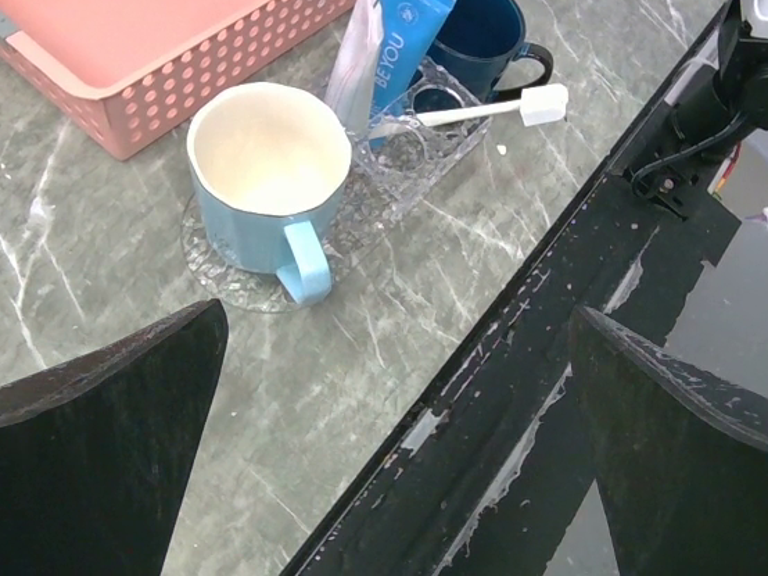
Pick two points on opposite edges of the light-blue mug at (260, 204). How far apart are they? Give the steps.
Physical size ≈ 11.0 cm
Endpoints: (250, 271), (279, 85)
Size in pixels = √((279 − 250)² + (271 − 85)²) = 188 px
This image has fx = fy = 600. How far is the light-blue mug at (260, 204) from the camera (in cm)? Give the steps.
Distance = focal length × physical size ÷ size in pixels = 600 × 11.0 ÷ 188 = 35.1 cm
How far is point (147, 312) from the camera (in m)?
0.37
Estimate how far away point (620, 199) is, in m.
0.52
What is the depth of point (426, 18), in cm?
34.9
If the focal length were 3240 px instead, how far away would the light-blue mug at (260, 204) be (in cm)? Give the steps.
Distance = focal length × physical size ÷ size in pixels = 3240 × 11.0 ÷ 188 = 189.6 cm
